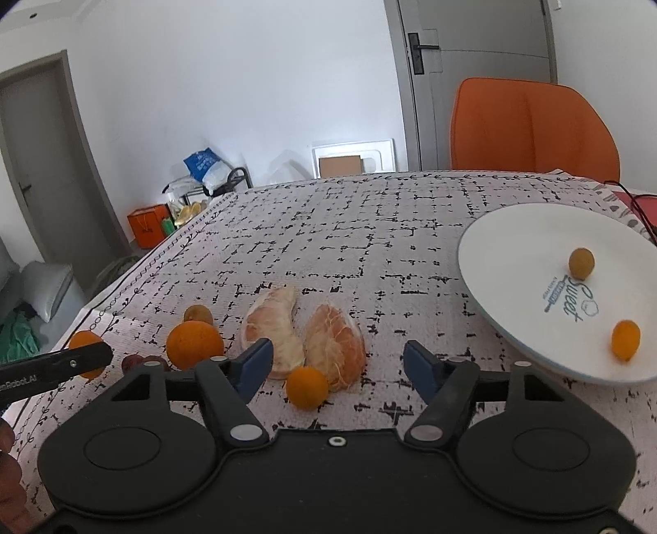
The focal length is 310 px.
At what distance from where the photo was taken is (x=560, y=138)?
0.54m

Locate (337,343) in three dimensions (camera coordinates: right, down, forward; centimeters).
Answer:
(0.5, 4.8, 18.7)

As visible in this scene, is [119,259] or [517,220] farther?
[119,259]

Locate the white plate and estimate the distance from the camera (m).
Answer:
[513,246], 0.228 m

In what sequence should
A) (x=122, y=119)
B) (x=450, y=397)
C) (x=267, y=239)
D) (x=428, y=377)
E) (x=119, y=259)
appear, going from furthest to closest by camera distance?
(x=119, y=259)
(x=122, y=119)
(x=267, y=239)
(x=428, y=377)
(x=450, y=397)

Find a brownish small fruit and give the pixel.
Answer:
(198, 314)

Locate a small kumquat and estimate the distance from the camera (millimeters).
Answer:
[307,387], 164 millimeters

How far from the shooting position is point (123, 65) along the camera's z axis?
5.059ft

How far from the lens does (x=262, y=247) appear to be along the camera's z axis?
342 mm

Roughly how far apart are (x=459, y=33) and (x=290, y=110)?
3.399 ft

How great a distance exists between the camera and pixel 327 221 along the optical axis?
36.5 cm

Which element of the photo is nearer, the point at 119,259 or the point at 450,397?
the point at 450,397

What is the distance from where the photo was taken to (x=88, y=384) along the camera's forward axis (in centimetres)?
20.3

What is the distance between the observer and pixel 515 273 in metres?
0.21

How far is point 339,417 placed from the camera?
0.16m

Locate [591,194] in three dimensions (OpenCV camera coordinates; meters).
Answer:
(0.365, -0.103, 0.300)

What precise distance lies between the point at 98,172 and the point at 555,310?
289.9cm

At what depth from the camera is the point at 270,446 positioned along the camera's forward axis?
5.3 centimetres

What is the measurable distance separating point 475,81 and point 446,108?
917 millimetres

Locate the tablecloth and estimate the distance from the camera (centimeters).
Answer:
[369, 246], 29.5 centimeters

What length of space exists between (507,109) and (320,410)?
0.74 meters
